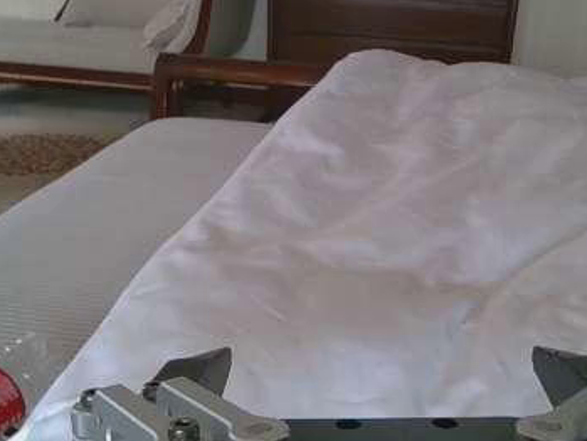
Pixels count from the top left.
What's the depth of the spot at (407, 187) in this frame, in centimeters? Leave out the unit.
74.8
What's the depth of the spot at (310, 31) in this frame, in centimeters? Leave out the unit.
311.5
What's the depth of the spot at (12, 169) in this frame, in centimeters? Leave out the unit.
262.9
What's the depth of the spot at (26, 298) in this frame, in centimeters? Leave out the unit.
86.7
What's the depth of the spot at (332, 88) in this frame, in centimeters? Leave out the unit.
119.5
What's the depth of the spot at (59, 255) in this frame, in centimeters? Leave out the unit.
98.4
